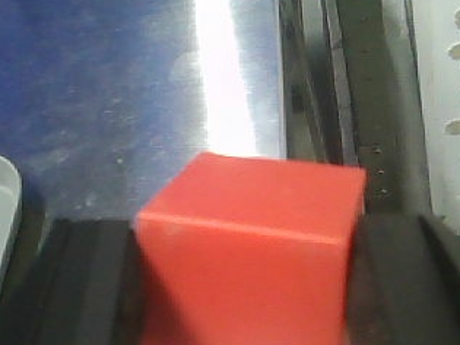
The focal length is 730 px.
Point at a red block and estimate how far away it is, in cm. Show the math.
Position in the image: (246, 240)
Edge pixels: (146, 281), (343, 302)
Size in pixels = sqrt((343 - 146)**2 + (302 - 281)**2) = 198 px
True size ~ 3.1 cm
Distance from the camera = focal length * true size / size in pixels = 730 * 3.1 / 198 = 11.4 cm
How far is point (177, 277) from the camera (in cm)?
11.4
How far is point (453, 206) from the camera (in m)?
1.11
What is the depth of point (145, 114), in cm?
39.1
